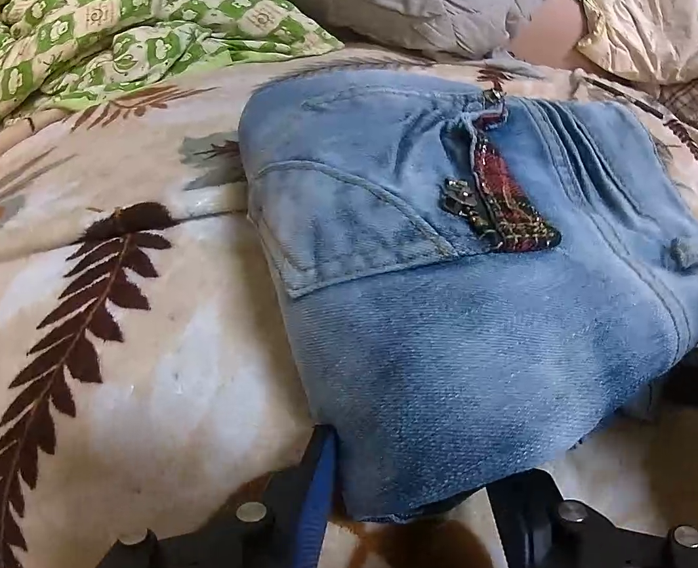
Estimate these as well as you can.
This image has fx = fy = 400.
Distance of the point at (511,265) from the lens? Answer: 10.0 centimeters.
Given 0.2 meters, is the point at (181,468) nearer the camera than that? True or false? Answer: True.
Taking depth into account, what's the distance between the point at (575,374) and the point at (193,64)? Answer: 44.0 centimeters.
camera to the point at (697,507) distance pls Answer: 10.5 centimeters.
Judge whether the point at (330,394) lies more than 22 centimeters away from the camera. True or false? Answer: False.
